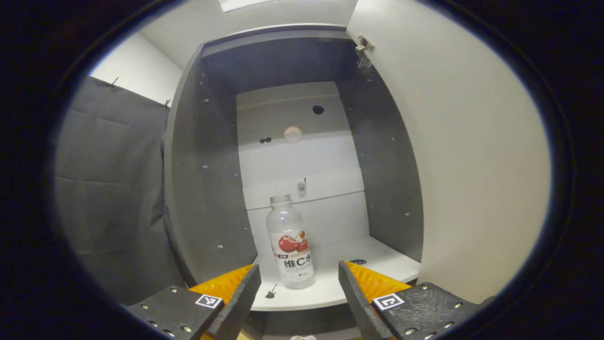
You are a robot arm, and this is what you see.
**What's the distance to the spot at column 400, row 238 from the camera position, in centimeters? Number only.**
29.5

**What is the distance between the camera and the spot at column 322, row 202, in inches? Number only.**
19.3

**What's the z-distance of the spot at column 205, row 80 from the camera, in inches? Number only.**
11.4

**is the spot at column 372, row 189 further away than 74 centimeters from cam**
no

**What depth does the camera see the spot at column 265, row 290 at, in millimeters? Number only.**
247

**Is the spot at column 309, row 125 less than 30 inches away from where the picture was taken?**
yes

